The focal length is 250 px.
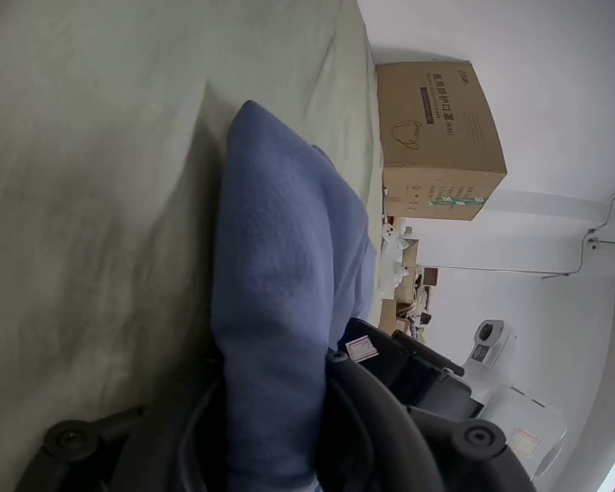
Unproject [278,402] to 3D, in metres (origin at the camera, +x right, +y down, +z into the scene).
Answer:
(-0.008, 0.051, 0.070)

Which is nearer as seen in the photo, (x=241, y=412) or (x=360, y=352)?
(x=241, y=412)

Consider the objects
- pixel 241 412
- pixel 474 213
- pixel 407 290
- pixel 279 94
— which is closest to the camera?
pixel 241 412

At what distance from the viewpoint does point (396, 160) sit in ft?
2.746

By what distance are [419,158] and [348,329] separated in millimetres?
828

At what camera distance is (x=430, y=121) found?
82.2 centimetres

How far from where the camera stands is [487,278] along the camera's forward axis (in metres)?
2.641

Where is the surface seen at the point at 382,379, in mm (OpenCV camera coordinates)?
(55, 94, 155)

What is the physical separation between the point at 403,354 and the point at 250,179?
6.06 inches

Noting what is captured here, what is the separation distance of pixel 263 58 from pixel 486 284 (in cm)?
348.0

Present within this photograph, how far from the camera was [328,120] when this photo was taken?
0.194 m

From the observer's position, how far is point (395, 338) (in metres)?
0.172

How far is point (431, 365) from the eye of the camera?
0.466 feet

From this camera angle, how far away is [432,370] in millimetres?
137

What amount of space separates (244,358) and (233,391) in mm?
13

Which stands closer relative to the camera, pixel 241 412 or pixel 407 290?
pixel 241 412

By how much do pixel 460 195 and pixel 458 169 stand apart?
0.213 metres

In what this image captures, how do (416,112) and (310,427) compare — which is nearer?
(310,427)

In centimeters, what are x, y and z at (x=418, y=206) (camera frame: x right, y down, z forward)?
(53.5, -18.6, 110.6)

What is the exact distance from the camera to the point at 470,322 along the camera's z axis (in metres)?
2.602

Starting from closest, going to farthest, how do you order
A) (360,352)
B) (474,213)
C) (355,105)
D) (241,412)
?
(241,412) → (360,352) → (355,105) → (474,213)

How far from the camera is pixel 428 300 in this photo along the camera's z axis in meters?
2.867

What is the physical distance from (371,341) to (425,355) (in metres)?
0.042
